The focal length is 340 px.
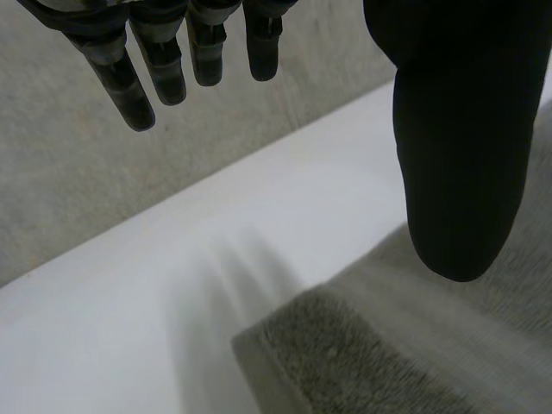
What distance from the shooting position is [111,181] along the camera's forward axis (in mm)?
520

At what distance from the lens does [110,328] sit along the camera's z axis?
30.6 cm

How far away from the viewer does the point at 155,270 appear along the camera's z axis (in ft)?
1.205

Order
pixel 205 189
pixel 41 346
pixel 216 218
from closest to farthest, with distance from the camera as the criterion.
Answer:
pixel 41 346, pixel 216 218, pixel 205 189

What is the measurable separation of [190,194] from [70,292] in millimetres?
214

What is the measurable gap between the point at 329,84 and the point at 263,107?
13.5 cm

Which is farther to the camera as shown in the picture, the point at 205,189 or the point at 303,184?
the point at 205,189

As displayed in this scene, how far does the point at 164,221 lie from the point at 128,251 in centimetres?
6.8

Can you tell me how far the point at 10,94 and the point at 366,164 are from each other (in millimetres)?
471

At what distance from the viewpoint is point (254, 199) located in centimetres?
44.0

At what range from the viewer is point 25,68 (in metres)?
0.440

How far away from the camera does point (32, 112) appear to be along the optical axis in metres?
0.456

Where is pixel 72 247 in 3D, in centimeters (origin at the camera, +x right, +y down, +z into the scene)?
(-31.6, 5.8, 52.1)

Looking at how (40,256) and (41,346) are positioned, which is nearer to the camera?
(41,346)

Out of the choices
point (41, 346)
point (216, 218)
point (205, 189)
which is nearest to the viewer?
point (41, 346)

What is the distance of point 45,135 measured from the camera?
0.469 meters

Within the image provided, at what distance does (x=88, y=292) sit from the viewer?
14.81 inches

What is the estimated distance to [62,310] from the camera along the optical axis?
364 millimetres

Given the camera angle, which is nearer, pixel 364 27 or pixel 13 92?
pixel 13 92

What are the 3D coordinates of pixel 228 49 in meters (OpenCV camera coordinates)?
(-0.077, -0.253, 0.532)

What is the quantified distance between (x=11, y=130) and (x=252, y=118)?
344 mm

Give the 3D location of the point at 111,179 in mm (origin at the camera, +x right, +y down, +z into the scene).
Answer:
(-254, -46, 519)

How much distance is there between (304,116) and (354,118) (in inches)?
3.78
